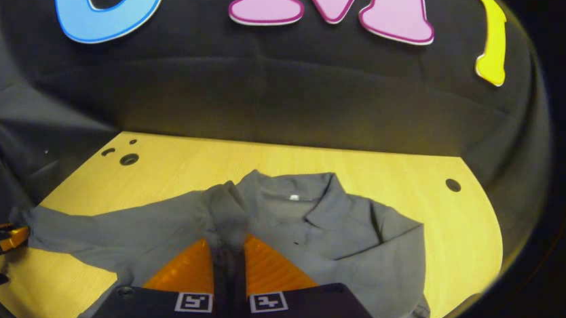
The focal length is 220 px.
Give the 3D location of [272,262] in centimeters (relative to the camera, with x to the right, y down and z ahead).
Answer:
(-0.2, 6.1, 10.2)

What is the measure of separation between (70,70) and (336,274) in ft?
2.441

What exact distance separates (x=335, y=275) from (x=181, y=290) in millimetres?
267

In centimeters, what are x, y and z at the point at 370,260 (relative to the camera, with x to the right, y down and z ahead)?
(14.7, 17.7, 28.7)

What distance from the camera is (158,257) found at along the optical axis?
25.4 centimetres

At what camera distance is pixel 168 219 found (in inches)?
12.24

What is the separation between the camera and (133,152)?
1.566 feet

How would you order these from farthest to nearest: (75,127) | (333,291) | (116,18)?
1. (75,127)
2. (116,18)
3. (333,291)

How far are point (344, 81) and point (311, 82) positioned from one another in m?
0.066

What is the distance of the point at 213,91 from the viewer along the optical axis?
0.406 m

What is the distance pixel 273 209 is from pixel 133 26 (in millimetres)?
457

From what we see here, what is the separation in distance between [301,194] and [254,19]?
359mm

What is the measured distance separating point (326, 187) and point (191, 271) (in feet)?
1.173

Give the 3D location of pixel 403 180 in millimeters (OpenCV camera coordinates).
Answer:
(297, 62, 469)

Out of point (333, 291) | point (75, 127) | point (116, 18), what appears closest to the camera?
point (333, 291)

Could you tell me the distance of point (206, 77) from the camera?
374mm

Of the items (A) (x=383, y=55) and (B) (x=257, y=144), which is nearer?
(A) (x=383, y=55)

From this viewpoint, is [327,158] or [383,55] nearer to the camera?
[383,55]

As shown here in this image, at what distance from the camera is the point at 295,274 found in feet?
0.301

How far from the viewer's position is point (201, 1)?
0.246 metres

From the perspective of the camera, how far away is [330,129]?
1.620ft

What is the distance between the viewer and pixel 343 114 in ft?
1.482

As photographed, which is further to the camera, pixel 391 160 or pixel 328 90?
pixel 391 160
